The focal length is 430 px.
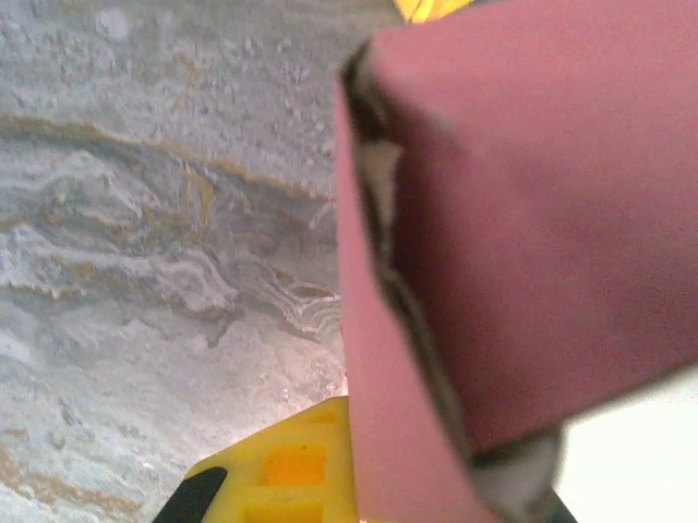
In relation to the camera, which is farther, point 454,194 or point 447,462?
point 454,194

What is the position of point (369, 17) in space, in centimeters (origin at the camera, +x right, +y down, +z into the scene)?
(0.6, -9.2, 16.1)

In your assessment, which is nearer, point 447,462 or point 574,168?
point 447,462

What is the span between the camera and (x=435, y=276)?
146 millimetres

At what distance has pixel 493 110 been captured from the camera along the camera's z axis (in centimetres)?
15.3

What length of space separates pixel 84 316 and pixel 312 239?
86 millimetres

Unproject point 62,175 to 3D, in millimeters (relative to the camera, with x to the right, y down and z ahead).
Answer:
(-100, -30, 145)

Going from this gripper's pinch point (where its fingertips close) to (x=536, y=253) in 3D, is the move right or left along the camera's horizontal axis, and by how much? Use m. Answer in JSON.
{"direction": "right", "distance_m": 0.063}

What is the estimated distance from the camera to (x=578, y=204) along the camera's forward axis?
0.515 ft

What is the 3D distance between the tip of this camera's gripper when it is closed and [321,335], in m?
0.08

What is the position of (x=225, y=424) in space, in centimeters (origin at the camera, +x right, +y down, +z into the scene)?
(-5.0, 6.2, 16.4)

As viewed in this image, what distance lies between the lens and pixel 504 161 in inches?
6.05

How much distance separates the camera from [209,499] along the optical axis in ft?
0.18

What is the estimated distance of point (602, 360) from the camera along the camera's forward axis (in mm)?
148

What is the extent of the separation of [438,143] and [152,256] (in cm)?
11.0

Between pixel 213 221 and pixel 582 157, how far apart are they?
0.455ft

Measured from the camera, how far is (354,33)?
16.0 centimetres

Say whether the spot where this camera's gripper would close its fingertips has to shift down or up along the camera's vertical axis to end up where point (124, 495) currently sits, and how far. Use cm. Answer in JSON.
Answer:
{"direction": "down", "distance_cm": 5.2}

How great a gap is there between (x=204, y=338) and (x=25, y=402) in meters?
0.06

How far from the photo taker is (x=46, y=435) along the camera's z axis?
151mm

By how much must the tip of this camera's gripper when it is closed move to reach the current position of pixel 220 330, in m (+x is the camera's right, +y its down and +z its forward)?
(-0.051, -0.009, 0.067)

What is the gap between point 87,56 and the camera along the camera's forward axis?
0.14 m

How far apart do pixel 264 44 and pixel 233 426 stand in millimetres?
144

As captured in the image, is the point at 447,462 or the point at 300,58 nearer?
the point at 447,462
